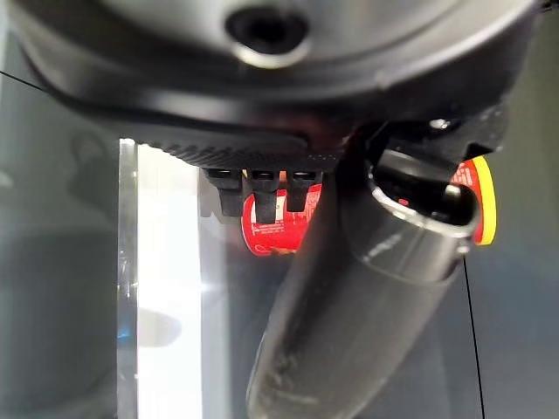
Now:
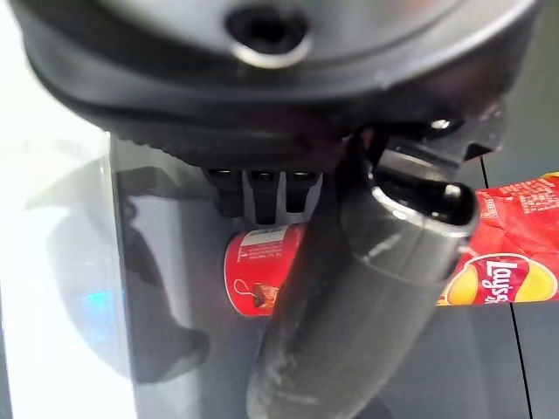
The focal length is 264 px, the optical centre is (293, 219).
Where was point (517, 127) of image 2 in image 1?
[501, 194]
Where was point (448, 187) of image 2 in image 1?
on the gripper
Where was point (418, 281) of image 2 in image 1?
on the gripper
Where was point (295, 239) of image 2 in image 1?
hidden
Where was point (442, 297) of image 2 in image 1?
hidden
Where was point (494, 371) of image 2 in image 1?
[467, 397]
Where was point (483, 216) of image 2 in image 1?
hidden
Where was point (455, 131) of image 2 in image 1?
on the gripper
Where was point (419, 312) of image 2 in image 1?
on the gripper
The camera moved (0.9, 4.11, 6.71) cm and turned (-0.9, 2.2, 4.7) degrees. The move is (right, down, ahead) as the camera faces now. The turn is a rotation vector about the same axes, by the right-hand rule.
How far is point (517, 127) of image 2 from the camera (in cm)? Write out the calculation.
Match in image 1: (501, 194)
Lens distortion: small
With the camera's turn undone = (501, 194) rotated by (0.9, -2.2, -4.7) degrees = (483, 174)
Disparity in y = 174 − 127 = 47 px
Pixels from centre = 174 − 219 = -45 px
Depth = (focal length × move down − pixels from centre × move ahead) ÷ disparity = (264 × 4.11 − (-45) × 6.71) ÷ 47 = (1085.04 − (-301.95)) ÷ 47 = 1386.99 ÷ 47 = 29.5 cm
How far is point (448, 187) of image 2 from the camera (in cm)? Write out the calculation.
Match in image 1: it moves with the camera, so can't triangulate
Depth by eye ≈ 7.3 cm
